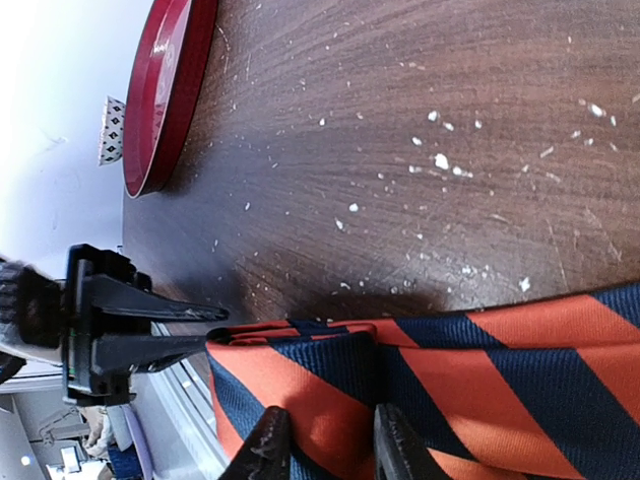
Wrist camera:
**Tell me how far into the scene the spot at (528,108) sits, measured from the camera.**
3 inches

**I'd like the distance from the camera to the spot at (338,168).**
5 inches

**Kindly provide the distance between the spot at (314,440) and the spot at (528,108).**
4 inches

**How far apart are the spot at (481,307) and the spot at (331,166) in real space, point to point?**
3 inches

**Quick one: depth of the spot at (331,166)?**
5 inches

